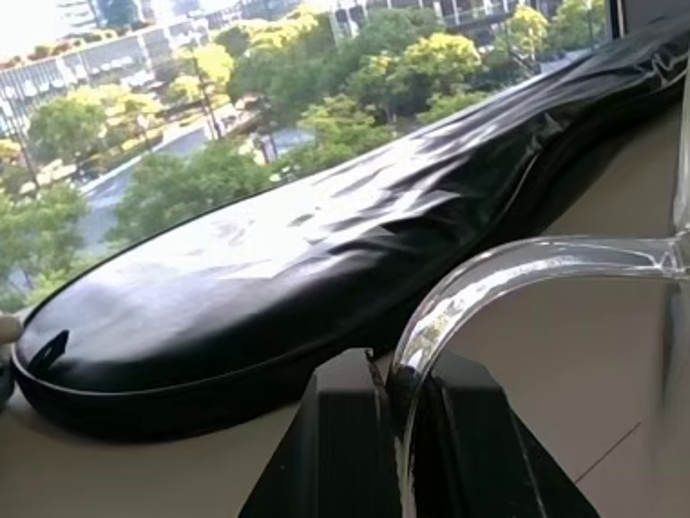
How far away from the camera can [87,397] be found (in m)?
0.26

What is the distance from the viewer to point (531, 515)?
0.06 m

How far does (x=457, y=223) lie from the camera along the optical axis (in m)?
0.31

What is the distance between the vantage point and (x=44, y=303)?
340mm

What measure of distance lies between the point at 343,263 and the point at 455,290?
197 mm

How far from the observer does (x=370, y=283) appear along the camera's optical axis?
0.28 m

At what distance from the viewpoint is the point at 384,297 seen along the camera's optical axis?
27.7cm

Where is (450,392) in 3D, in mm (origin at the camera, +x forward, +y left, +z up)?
(78, -12, -14)

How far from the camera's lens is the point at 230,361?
0.26 meters

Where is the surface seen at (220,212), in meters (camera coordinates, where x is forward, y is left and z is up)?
(0.412, 0.070, 0.026)

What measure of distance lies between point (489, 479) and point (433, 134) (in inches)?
15.88

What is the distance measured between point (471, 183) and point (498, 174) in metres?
0.01

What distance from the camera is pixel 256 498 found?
0.07 metres

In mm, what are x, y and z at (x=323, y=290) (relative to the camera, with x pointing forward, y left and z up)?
(276, 8, -12)

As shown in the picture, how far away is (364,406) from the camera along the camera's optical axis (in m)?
0.08
